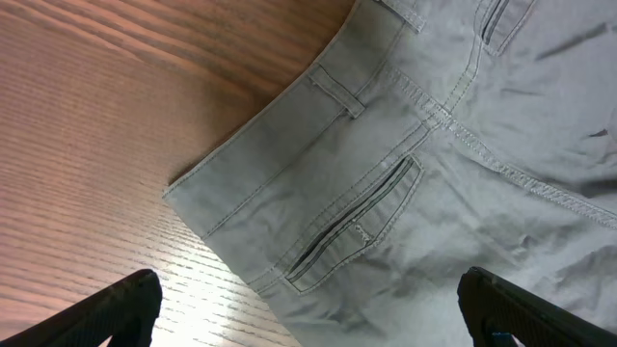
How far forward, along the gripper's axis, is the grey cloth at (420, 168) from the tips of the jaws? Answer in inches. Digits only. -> 6.2
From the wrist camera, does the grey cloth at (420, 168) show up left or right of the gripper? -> right
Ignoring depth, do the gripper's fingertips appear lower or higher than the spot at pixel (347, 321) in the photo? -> higher
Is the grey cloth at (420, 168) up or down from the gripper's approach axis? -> down
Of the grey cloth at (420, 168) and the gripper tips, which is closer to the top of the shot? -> the grey cloth at (420, 168)
